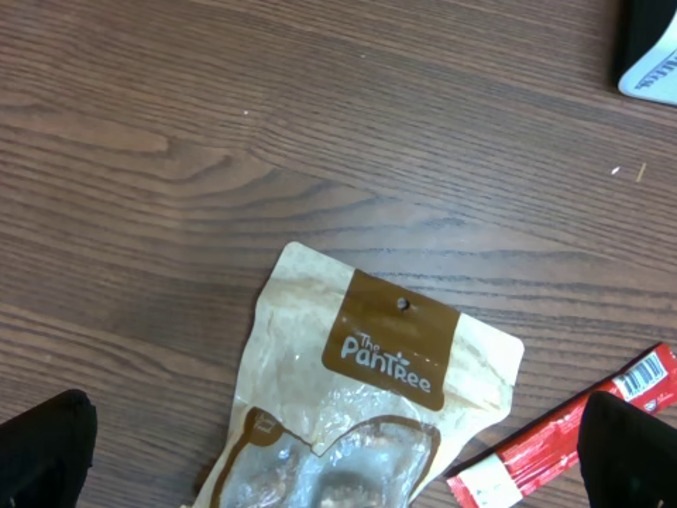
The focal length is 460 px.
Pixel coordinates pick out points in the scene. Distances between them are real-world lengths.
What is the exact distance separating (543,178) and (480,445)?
169 mm

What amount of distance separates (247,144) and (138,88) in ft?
0.254

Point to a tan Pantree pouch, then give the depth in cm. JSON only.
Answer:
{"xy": [371, 369], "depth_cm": 24.7}

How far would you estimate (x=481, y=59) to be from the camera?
0.296 meters

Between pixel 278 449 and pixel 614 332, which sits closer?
pixel 278 449

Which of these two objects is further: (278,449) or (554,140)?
(554,140)

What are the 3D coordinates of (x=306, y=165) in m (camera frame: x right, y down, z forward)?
(-0.020, -0.055, 0.285)

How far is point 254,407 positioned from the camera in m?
0.261

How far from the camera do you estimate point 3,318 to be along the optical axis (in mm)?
269

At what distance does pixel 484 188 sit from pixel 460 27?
0.107 meters

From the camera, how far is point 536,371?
0.281 m

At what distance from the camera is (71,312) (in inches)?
10.68

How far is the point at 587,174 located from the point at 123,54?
304 mm

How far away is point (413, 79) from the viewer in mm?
293

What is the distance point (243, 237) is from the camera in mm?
280

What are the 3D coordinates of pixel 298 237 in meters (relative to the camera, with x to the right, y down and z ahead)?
(-0.025, -0.010, 0.281)

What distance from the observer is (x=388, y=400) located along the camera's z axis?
0.802 ft

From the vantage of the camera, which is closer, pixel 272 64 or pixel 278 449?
pixel 278 449
